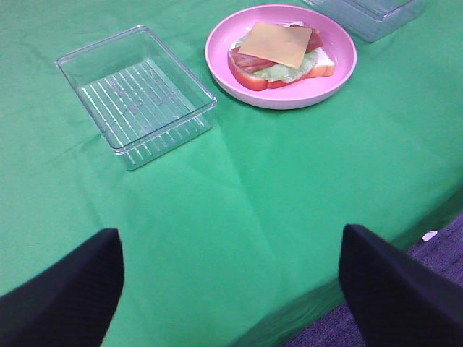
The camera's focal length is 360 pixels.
* **gripper advance to level with the plate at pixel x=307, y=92:** 387 millimeters
* **the sandwich lateral offset from jaws:** right: 71 millimeters
* **the plate lateral offset from the jaws:** right: 112 millimeters
* **fingers to the sandwich forward along the gripper's axis:** 408 millimeters
